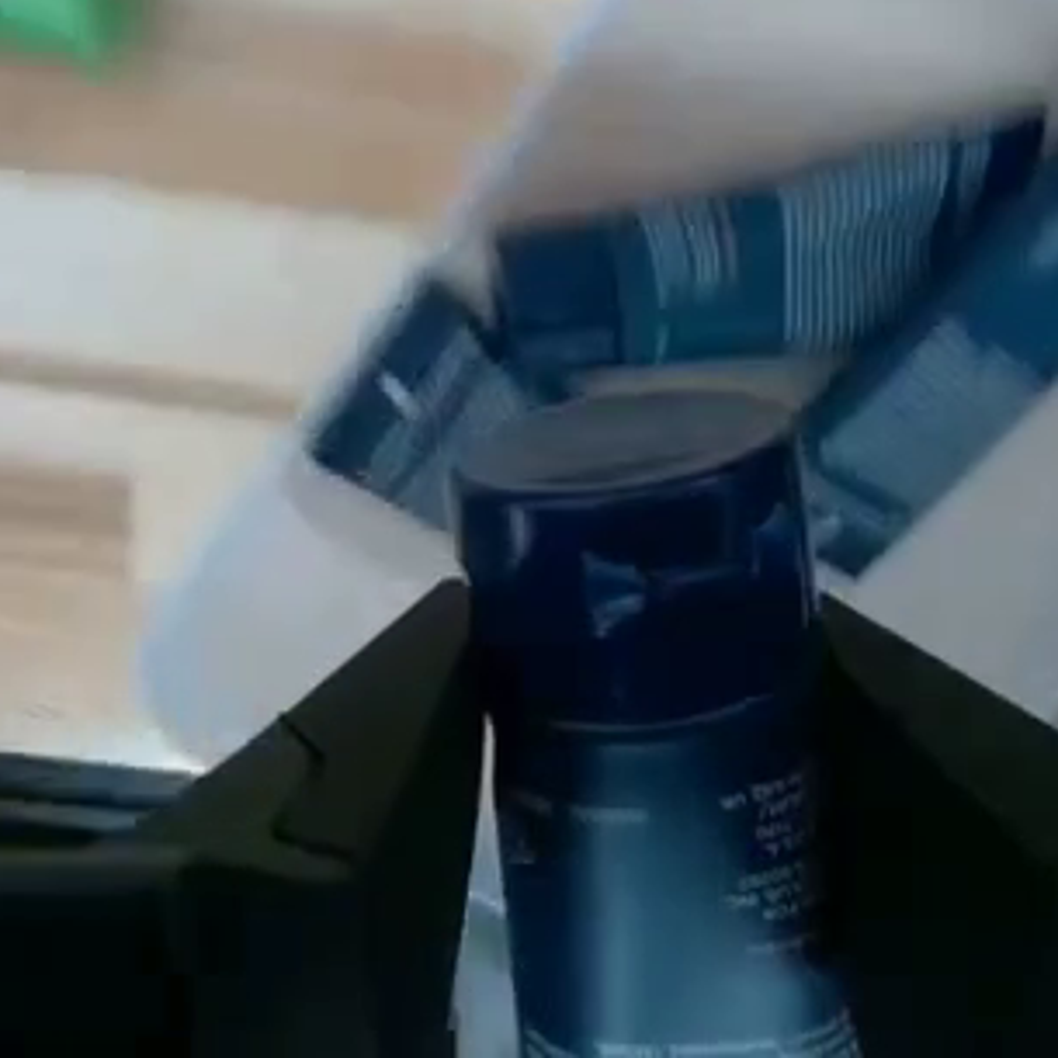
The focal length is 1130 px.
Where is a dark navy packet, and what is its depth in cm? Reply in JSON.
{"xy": [636, 692], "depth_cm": 8.0}
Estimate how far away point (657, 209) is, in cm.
20.2
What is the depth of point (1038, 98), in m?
0.198
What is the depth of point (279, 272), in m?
0.212
